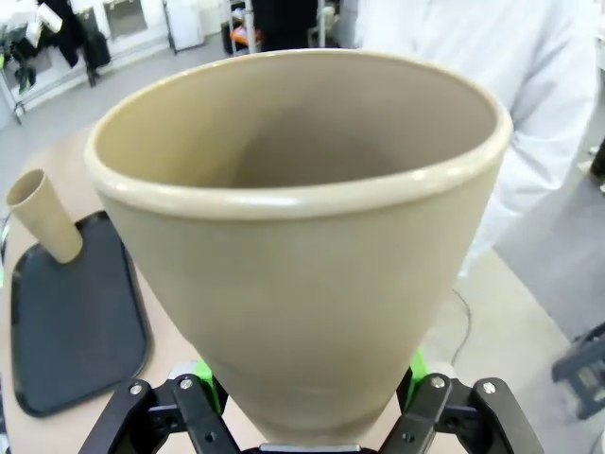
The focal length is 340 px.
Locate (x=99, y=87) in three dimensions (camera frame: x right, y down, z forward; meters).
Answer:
(-2.147, -1.598, 2.894)

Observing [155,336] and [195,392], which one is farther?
[155,336]

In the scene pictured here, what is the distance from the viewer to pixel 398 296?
6.0 centimetres

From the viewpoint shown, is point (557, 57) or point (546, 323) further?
point (546, 323)

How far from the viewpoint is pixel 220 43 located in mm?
3295

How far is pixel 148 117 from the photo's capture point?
0.264 feet

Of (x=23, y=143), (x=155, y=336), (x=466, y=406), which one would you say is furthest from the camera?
(x=23, y=143)

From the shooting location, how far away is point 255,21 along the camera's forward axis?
1.95 meters

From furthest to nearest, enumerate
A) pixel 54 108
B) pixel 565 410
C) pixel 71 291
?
1. pixel 54 108
2. pixel 565 410
3. pixel 71 291

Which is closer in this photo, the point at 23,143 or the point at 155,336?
the point at 155,336

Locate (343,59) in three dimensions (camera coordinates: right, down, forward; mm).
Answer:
(12, -56, 96)

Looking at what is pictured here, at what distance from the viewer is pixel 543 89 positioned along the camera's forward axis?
33.2 centimetres

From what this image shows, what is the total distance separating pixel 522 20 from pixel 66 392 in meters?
0.78

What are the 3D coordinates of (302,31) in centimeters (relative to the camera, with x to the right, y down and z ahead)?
(-1.7, -132.5, 190.6)

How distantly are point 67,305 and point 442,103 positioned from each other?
1.893 ft

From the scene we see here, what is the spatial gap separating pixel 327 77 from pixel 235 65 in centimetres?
2.9

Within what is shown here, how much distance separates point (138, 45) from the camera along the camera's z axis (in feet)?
10.48

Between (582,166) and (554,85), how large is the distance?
262.2 cm

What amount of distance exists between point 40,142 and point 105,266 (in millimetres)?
2955

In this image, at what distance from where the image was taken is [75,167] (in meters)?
0.68

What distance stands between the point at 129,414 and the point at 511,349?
5.180 ft

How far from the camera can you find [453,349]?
1292mm

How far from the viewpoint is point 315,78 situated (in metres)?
0.10
